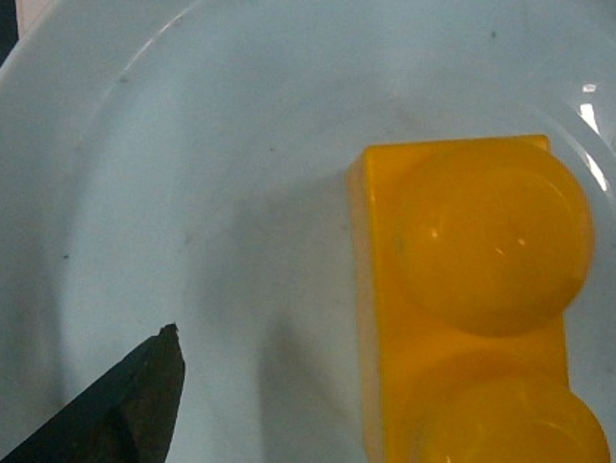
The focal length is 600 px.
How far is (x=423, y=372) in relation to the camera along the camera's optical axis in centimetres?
8.5

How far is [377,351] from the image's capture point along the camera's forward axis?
3.79 inches

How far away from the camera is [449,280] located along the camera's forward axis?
0.075 m

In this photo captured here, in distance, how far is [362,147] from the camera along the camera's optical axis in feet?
0.427

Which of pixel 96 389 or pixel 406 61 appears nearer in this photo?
pixel 96 389

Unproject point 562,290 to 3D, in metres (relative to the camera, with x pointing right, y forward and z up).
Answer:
(0.032, 0.074, -0.008)

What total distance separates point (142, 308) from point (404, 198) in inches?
2.75

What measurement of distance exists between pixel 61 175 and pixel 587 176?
11.2 cm

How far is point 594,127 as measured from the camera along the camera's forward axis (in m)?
0.131

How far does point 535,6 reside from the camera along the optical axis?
131 mm

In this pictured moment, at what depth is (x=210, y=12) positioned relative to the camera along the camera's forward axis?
0.127m

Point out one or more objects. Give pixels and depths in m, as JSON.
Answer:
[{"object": "pale blue plate", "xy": [180, 123], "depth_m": 0.129}]

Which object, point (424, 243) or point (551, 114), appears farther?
point (551, 114)

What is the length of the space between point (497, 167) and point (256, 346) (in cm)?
7.3

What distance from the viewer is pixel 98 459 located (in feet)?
0.255

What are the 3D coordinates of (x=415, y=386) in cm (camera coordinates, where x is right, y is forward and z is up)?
(1.6, 8.6, -2.3)

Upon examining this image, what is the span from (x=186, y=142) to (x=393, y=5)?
5.4 centimetres
